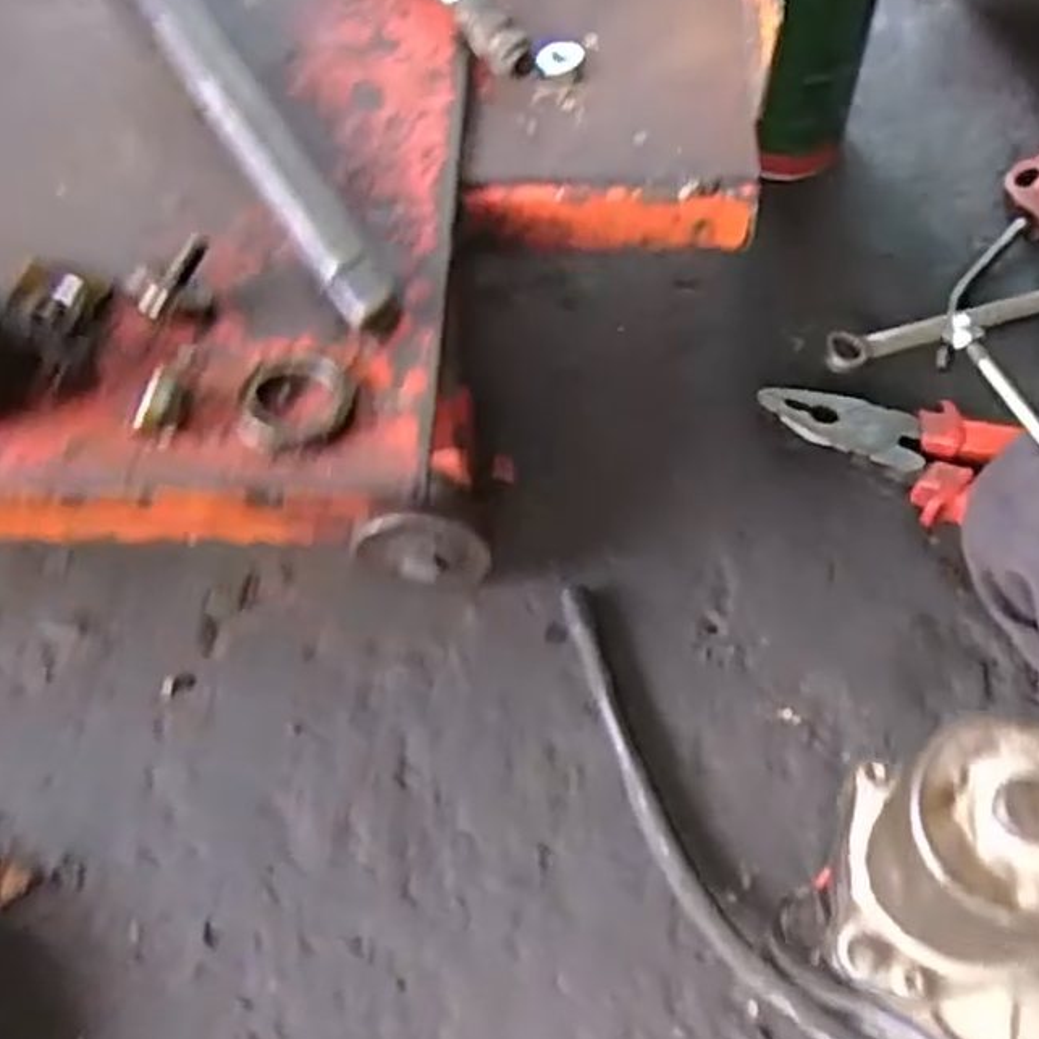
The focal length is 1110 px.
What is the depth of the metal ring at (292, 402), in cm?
26.6
